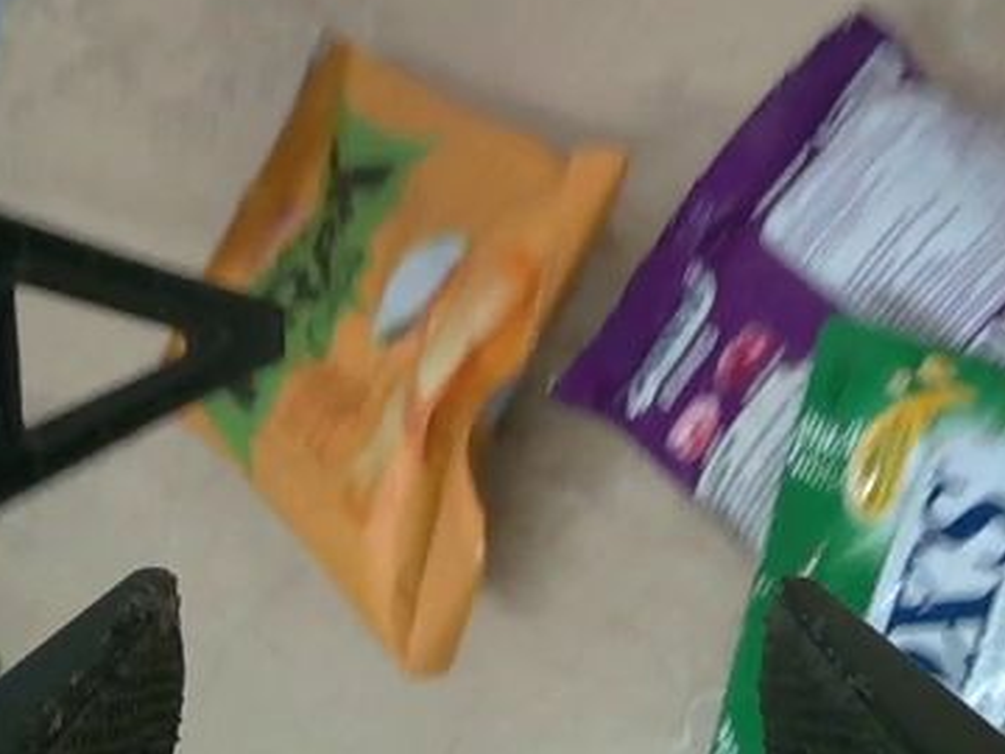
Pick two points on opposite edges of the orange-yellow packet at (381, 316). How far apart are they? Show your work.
Physical span: about 14.5 cm
Endpoints: (304, 540), (455, 105)
Span in pixels = sqrt((455 - 304)^2 + (540 - 105)^2) = 460 px
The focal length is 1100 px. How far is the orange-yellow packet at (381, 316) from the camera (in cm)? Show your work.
Distance from the camera = focal length * physical span / span in pixels = 1100 * 14.5 / 460 = 34.7 cm
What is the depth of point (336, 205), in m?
0.379
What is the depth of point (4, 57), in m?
0.588
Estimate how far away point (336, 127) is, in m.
0.395
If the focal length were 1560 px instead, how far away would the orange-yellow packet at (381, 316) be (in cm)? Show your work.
Distance from the camera = focal length * physical span / span in pixels = 1560 * 14.5 / 460 = 49.2 cm
